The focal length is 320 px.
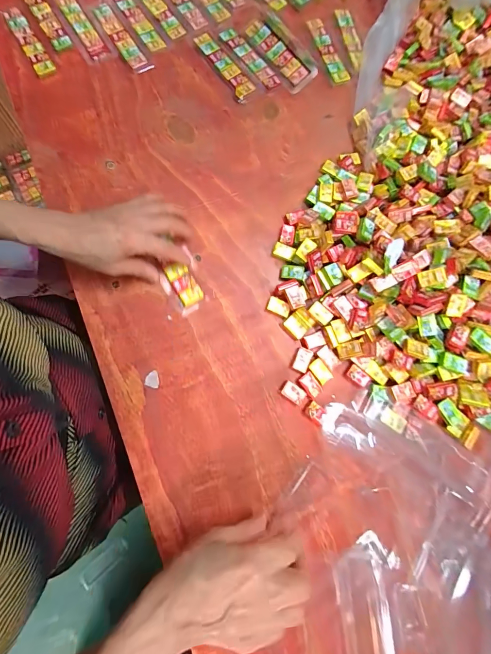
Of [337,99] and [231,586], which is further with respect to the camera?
[337,99]

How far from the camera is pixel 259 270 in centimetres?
39.4

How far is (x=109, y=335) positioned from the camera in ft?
1.169

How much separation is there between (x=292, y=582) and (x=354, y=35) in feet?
2.249

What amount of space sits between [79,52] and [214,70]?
189mm

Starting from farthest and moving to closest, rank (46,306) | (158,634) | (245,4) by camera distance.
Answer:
(245,4), (46,306), (158,634)

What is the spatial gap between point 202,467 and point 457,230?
0.385 m

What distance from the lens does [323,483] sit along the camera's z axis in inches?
14.66

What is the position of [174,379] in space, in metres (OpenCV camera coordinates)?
(-0.081, 0.056, 0.360)

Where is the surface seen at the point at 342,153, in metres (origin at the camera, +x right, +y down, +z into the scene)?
(0.133, -0.244, 0.440)

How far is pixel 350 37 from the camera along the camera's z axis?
1.514 ft

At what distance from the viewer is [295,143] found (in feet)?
1.413

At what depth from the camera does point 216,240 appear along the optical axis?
1.289 feet

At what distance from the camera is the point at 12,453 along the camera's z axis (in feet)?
0.768

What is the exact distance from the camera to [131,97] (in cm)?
39.7

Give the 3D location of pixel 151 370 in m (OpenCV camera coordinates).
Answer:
(-0.106, 0.045, 0.357)

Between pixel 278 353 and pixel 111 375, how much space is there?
0.187m

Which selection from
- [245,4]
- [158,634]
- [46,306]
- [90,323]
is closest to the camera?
[158,634]

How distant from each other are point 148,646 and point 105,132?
51.4 centimetres

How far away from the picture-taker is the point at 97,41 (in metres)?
0.387

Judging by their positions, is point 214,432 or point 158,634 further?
point 214,432

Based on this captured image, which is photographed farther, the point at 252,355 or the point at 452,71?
the point at 452,71

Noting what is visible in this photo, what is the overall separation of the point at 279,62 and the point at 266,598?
1.983 ft
